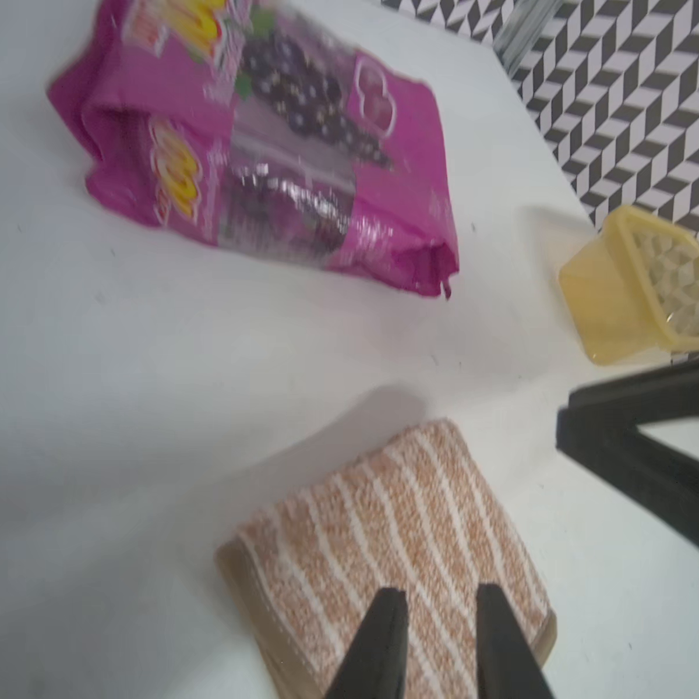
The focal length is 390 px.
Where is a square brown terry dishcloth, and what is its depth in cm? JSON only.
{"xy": [405, 522], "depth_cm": 18.8}
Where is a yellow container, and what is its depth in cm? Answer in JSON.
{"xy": [642, 292], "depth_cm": 29.5}
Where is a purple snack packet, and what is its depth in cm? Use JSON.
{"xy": [258, 139], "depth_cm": 17.3}
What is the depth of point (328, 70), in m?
0.224
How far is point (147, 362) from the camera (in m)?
0.164
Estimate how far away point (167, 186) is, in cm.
16.6
